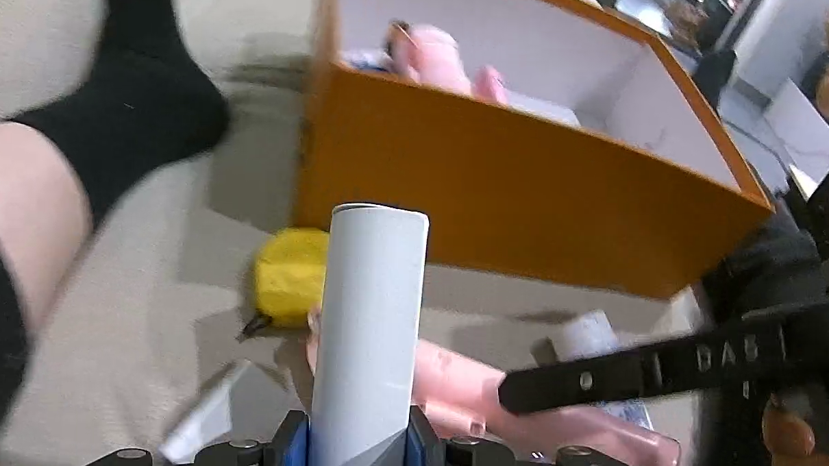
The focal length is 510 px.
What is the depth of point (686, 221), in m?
0.285
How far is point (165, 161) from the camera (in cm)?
31.2
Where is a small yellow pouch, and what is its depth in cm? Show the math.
Location: (289, 276)
Opposite edges: (281, 329), (292, 228)
Size in pixels = √((292 − 281)² + (329 − 228)²) = 102 px
Real size ≈ 5.7 cm
Distance = focal length × real size / size in pixels = 510 × 5.7 / 102 = 28.5 cm
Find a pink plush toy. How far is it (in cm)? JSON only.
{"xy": [437, 53], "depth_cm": 30.0}
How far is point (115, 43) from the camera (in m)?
0.322
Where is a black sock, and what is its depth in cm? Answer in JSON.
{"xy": [135, 73], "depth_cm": 31.5}
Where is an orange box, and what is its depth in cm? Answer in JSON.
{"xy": [491, 190], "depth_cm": 27.7}
